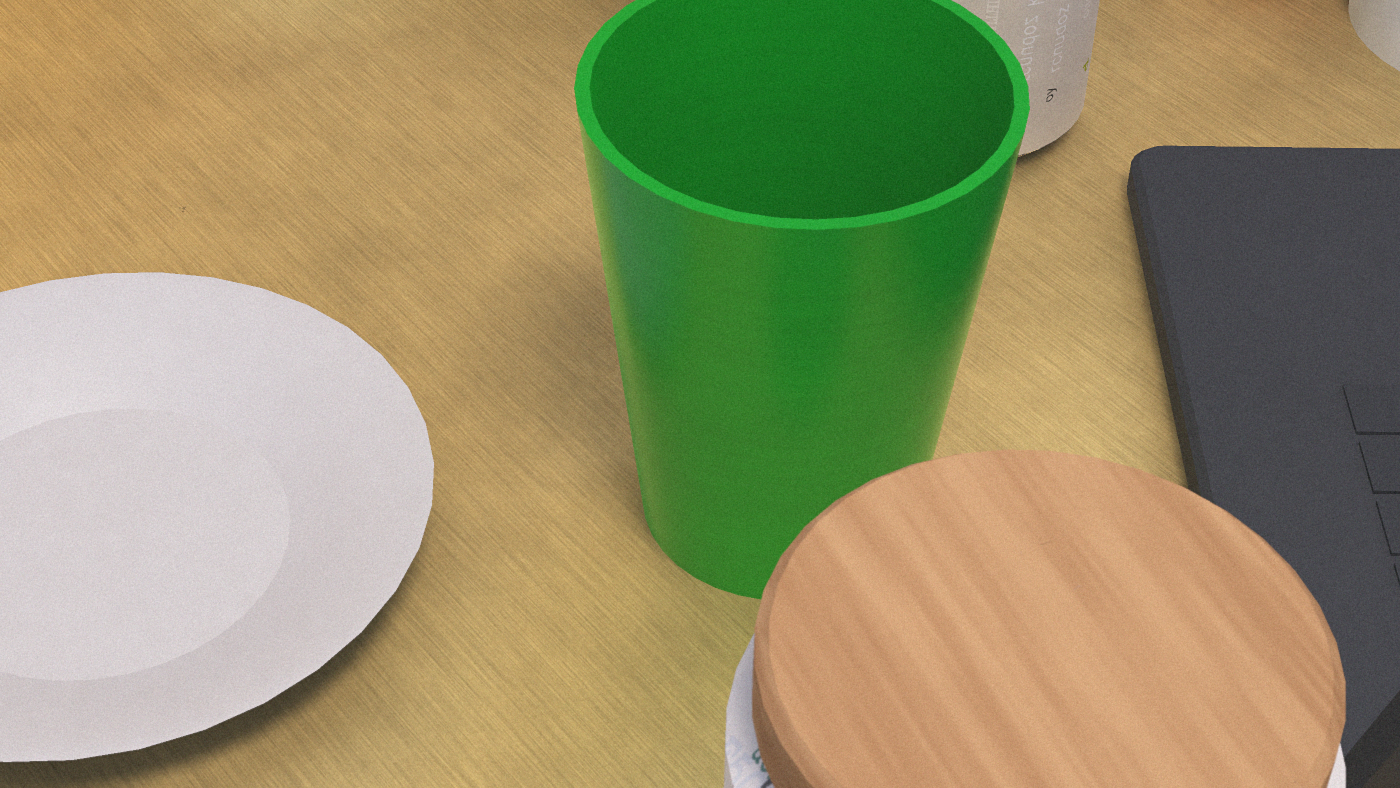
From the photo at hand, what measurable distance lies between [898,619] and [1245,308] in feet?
0.904

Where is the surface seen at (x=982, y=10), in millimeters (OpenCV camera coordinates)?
(70, -95, 602)

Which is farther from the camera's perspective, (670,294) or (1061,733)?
(670,294)

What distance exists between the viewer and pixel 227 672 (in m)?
0.493

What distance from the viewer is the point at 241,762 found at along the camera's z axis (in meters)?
0.491

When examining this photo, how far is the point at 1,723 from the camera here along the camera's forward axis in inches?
18.89

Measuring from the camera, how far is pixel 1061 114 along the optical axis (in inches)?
25.03

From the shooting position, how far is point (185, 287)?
573mm

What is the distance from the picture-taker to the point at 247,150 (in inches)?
25.27

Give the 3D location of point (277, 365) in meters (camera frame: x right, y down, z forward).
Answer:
(-0.098, -0.007, 0.561)

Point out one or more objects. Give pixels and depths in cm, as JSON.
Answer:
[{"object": "cup", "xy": [790, 310], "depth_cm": 45.6}]

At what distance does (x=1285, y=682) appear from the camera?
32.5 centimetres

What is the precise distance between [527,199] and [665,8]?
0.141 meters

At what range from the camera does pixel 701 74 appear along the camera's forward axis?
1.674 feet

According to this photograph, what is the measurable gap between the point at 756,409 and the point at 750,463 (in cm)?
1.7

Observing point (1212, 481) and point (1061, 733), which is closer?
point (1061, 733)

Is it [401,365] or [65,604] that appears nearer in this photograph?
[65,604]

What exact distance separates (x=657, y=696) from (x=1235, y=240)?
199 millimetres
